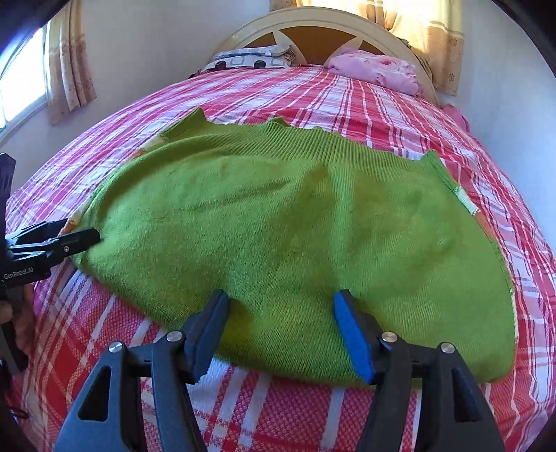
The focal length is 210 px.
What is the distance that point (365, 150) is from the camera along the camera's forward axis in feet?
0.723

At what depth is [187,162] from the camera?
0.616 ft

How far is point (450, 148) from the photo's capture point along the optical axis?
0.315 metres

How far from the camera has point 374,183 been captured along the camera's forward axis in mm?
178

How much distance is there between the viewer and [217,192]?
154 millimetres

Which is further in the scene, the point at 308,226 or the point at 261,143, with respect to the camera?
the point at 261,143

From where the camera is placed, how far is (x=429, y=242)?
0.130m

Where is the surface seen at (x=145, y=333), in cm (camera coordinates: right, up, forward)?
(-7.8, -5.4, 9.7)

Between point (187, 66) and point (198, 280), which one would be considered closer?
point (198, 280)

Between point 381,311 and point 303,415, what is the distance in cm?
6.9

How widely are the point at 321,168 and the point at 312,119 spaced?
0.191 metres

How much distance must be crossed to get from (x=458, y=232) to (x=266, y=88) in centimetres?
61.6

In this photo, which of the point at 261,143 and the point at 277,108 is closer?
the point at 261,143

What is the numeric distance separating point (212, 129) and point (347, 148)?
7.11 inches

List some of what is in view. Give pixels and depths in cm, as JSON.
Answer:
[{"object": "sweater", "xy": [278, 216], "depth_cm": 13.4}]

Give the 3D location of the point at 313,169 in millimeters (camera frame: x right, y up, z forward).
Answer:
(28, 62, 179)

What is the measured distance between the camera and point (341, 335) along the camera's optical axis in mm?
96

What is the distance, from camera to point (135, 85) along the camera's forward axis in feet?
3.695
